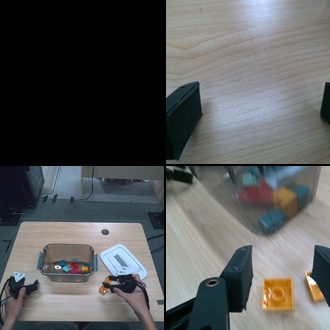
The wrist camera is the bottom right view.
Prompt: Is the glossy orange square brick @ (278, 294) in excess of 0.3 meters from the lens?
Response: No

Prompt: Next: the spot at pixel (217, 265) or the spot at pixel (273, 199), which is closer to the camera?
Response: spot at pixel (273, 199)

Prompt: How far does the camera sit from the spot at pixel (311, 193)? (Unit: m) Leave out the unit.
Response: 0.207

